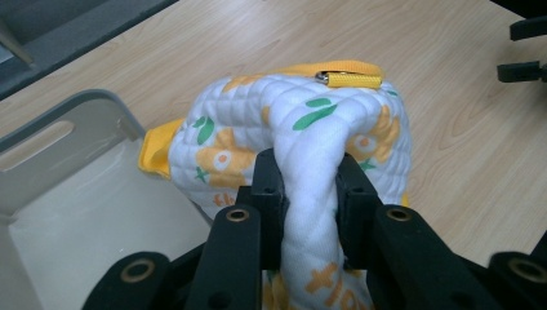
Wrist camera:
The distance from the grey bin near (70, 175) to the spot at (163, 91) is 0.157 m.
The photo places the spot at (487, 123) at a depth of 0.360 m.
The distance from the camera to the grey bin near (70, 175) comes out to 0.337 m.
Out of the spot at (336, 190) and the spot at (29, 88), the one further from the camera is the spot at (29, 88).
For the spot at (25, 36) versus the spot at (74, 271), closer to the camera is the spot at (74, 271).
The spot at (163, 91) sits 0.395 m from the camera.
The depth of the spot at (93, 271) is 0.294 m.
